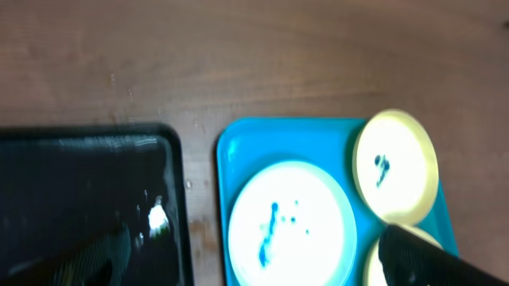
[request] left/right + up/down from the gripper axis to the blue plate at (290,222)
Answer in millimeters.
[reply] Right 47 millimeters, down 176 millimeters.
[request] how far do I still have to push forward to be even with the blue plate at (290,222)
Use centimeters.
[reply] 19.4 centimeters.
